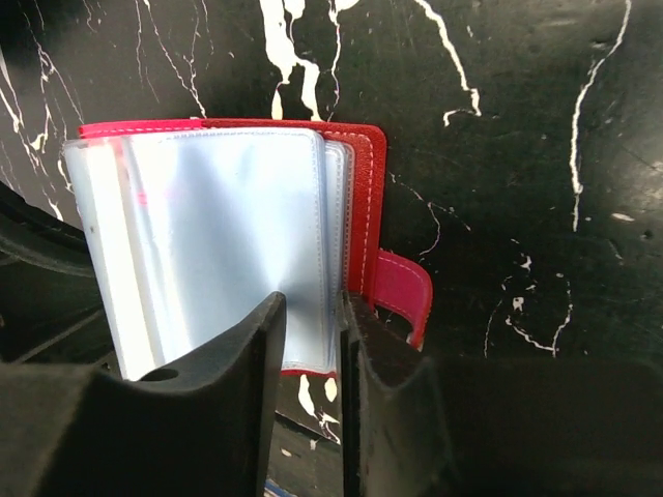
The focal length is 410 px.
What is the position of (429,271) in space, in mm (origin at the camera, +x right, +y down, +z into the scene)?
(32, 6, 133)

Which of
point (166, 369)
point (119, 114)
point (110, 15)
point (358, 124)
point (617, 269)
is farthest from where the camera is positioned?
point (119, 114)

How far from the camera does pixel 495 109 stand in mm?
103

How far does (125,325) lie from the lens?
147mm

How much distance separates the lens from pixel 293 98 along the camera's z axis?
0.439 feet

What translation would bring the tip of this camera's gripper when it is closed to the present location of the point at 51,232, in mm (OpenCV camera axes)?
(-101, -25, 8)

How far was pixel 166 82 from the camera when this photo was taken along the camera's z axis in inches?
6.37

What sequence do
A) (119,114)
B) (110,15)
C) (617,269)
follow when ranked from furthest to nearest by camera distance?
1. (119,114)
2. (110,15)
3. (617,269)

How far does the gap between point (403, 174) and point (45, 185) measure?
0.244 metres

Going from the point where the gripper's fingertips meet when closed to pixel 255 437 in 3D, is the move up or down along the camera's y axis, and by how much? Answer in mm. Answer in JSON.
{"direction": "down", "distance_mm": 18}

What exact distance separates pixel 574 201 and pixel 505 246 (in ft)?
0.071

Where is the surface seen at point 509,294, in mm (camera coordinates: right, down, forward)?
(53, 13, 121)

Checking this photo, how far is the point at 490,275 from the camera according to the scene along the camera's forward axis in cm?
12.2

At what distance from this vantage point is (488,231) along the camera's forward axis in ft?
0.384

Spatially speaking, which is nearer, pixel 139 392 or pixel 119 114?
pixel 139 392

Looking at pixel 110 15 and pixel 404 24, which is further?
pixel 110 15

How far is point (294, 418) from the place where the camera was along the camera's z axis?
211 mm

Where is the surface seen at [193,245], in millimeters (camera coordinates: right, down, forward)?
(-47, -2, 136)

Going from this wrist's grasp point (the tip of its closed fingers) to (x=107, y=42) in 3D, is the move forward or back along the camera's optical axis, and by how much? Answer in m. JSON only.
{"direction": "forward", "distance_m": 0.022}

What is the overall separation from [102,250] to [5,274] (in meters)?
0.039

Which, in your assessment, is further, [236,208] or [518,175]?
[236,208]

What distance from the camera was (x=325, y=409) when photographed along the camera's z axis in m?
0.193

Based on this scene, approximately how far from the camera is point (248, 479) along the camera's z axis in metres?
0.075

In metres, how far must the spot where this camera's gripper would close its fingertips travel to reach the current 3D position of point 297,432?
0.106

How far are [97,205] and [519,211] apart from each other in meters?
0.129

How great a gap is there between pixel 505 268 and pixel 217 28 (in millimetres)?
123

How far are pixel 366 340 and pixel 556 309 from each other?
0.060m
